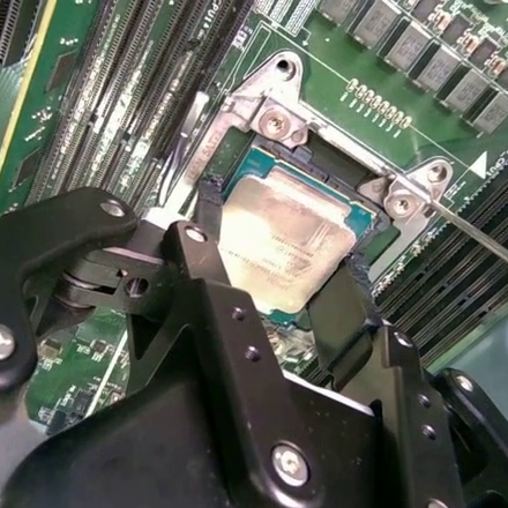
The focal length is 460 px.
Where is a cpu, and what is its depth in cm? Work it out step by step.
Location: (286, 238)
Endpoints: (224, 200), (333, 271)
Size in pixels = √((333 − 224)² + (271 − 200)²) = 130 px
Real size ≈ 4.2 cm
Depth = focal length × real size / size in pixels = 460 × 4.2 / 130 = 14.9 cm
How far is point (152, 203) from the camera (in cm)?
14.6
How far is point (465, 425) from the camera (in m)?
0.104
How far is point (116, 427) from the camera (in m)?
0.062
